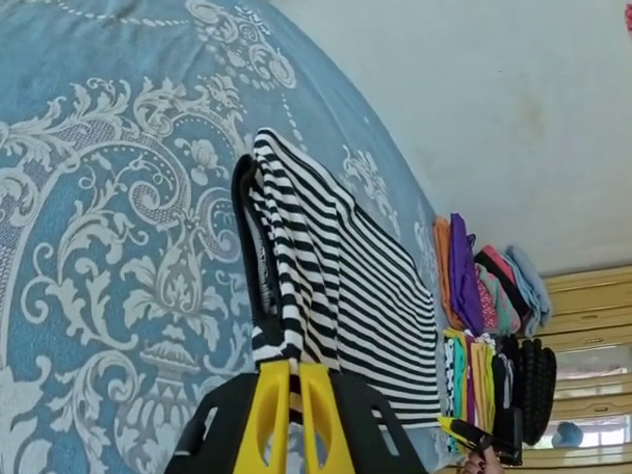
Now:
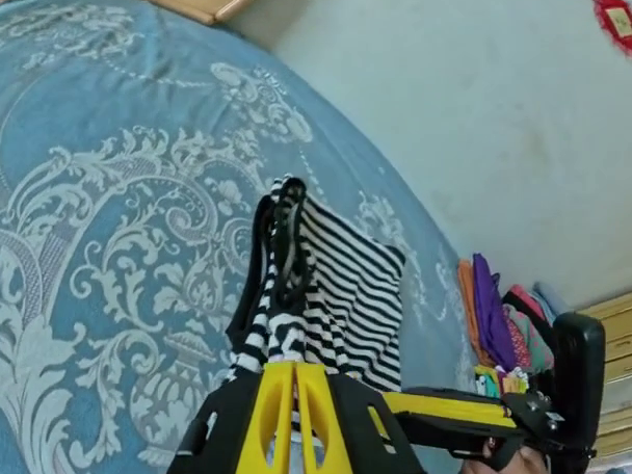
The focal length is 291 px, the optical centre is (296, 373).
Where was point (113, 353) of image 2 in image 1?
[87, 385]
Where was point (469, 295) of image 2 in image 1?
[443, 255]
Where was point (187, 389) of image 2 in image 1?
[173, 408]
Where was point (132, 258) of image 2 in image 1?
[92, 258]
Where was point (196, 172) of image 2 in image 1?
[165, 131]
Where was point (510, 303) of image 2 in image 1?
[482, 263]
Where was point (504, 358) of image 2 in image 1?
[473, 321]
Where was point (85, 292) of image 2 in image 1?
[42, 314]
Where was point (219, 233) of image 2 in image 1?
[194, 209]
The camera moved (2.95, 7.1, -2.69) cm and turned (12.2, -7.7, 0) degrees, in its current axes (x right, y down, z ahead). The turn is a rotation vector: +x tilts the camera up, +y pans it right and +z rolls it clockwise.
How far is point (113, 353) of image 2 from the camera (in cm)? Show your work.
Same point in image 1: (87, 385)
Lens distortion: too large to triangulate
Estimated depth: about 23.7 cm
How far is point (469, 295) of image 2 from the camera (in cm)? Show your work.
Same point in image 1: (443, 255)
Lens distortion: too large to triangulate
Estimated depth: about 119.1 cm
